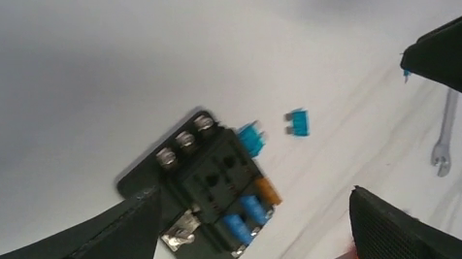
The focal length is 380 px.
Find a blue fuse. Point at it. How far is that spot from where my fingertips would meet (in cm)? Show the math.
Where the fingertips would meet: pixel (238, 193), depth ~ 15.0 cm
Blue fuse: pixel (239, 228), depth ~ 20.0 cm
Forward = object depth - fingertip depth = 20.0 - 15.0 = 5.0 cm
Right of the fingertips ~ -0.2 cm
Down from the fingertips ~ 2.5 cm
Total distance = sqrt(forward**2 + right**2 + down**2) = sqrt(5.0**2 + (-0.2)**2 + 2.5**2) = 5.6 cm
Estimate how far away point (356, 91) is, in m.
0.317
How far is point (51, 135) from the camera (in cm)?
17.0
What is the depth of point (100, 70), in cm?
18.5
